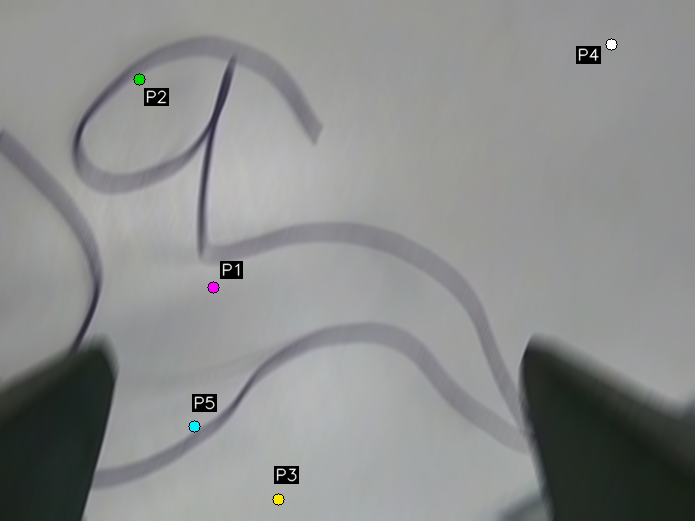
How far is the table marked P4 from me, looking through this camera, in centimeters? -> about 34.9 centimetres
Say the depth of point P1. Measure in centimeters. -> about 27.0 centimetres
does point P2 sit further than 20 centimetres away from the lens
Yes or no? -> yes
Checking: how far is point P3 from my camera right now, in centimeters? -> about 28.6 centimetres
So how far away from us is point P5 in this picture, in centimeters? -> about 27.0 centimetres
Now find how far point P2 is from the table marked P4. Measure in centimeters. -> about 22.5 centimetres
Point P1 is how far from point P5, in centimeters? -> about 5.3 centimetres
